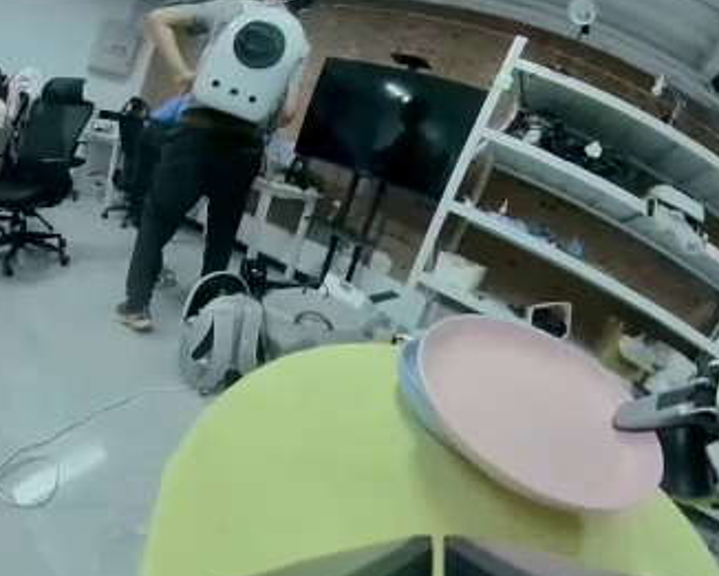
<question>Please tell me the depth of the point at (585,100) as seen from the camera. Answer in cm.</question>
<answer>146.1</answer>
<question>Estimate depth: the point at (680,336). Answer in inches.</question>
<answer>63.4</answer>
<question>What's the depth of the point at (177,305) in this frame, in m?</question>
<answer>1.950</answer>
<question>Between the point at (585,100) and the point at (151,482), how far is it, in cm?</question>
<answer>245.4</answer>
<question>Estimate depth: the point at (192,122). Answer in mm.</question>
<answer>1479</answer>
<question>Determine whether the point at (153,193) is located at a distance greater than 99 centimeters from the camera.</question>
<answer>Yes.</answer>
